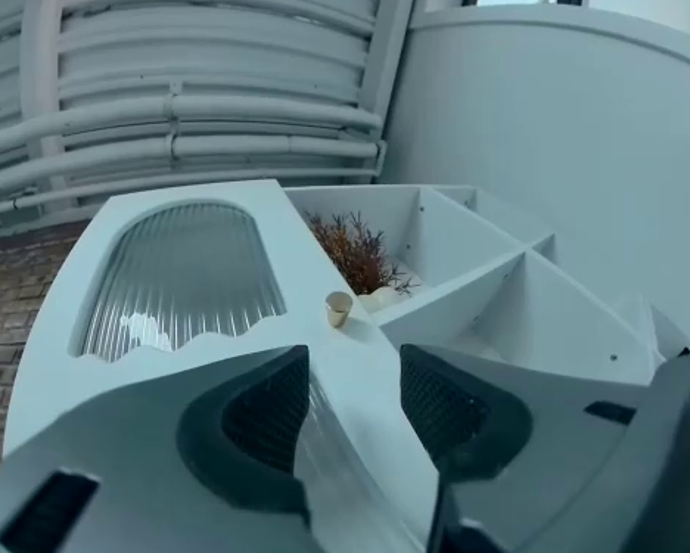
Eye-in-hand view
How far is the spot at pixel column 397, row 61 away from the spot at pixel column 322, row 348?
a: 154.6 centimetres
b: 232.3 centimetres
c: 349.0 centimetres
a: 154.6 centimetres
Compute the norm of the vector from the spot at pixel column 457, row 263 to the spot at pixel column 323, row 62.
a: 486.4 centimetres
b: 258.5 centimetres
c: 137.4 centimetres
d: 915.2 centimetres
c: 137.4 centimetres
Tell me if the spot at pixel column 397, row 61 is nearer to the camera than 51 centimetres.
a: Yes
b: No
b: No
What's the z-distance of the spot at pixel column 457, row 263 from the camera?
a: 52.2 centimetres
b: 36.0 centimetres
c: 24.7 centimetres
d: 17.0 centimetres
a: 52.2 centimetres
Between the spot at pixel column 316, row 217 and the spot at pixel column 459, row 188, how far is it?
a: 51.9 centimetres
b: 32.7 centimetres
a: 51.9 centimetres
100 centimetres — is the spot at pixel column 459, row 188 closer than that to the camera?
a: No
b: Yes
b: Yes
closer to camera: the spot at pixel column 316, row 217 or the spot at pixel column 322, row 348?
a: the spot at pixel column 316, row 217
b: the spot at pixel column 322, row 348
b: the spot at pixel column 322, row 348
